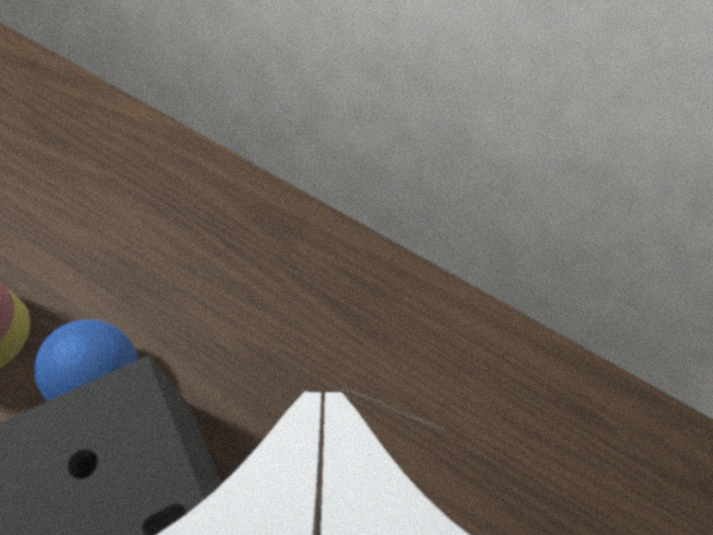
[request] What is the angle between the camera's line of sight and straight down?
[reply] About 29°
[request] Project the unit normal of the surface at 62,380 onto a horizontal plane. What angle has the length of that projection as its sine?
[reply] About 35°
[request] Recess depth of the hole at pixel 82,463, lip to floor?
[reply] About 1.6 centimeters
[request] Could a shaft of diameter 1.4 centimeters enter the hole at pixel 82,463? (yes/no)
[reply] No
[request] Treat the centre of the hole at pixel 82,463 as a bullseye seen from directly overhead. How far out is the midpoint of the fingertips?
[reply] About 7.7 centimeters
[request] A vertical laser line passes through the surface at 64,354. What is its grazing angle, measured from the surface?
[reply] About 82°
